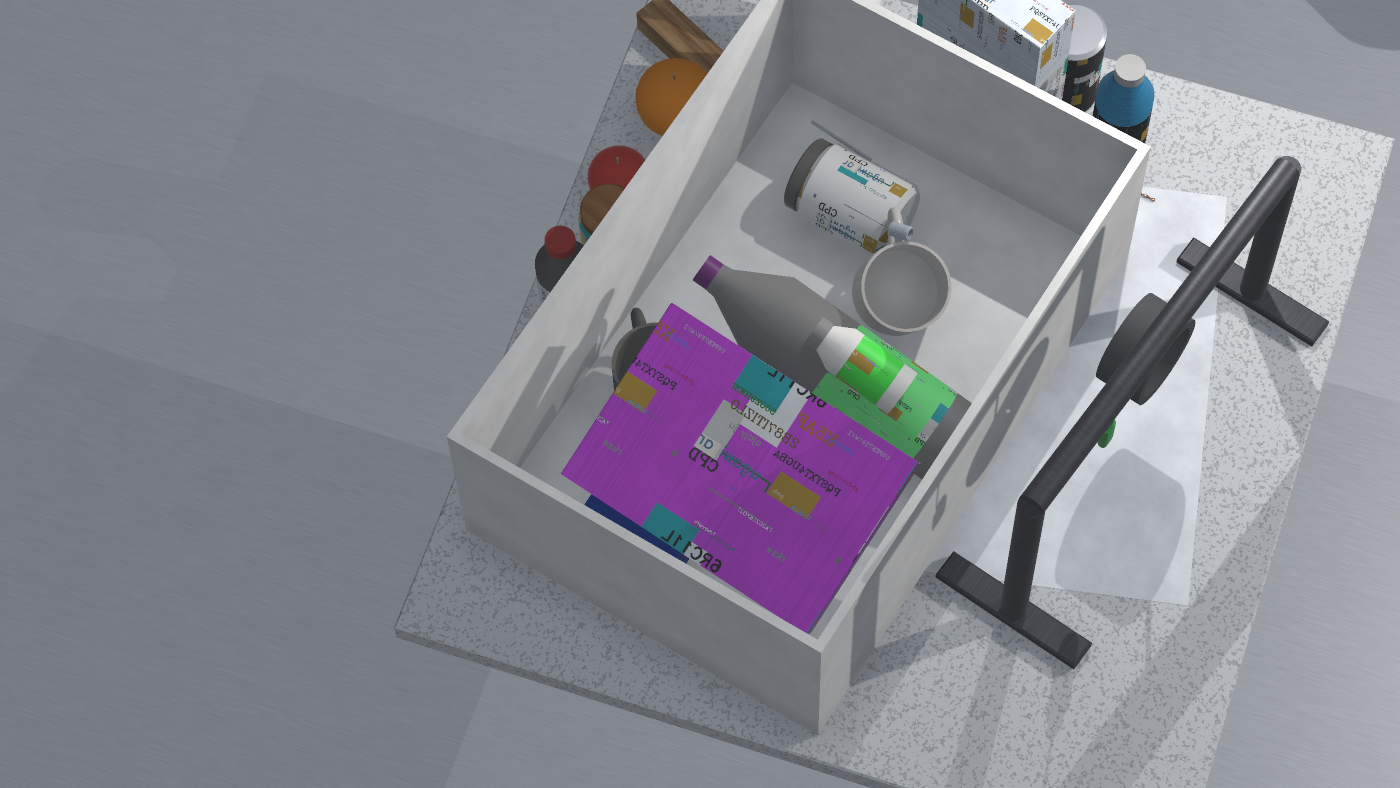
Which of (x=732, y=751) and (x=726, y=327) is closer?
(x=726, y=327)

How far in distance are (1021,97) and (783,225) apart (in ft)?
1.003

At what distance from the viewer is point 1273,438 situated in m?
3.336

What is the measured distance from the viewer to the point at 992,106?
331.5cm

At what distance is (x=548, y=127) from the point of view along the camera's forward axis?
4219mm

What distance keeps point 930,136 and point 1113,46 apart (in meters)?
0.878

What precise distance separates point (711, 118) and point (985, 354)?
0.360 metres

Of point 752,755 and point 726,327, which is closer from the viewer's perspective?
point 726,327

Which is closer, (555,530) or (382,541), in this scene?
(555,530)

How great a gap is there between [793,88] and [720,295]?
334 mm

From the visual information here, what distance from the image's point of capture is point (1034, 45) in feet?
10.746

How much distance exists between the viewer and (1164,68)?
423.7 cm

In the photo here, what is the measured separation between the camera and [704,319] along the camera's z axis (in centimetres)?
340.0

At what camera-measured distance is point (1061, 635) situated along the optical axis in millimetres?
3241

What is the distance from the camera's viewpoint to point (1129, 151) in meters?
3.236

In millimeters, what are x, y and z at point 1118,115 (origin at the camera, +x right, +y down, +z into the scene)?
(412, -274, 3358)

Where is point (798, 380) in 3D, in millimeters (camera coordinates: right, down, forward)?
(94, -13, 3259)
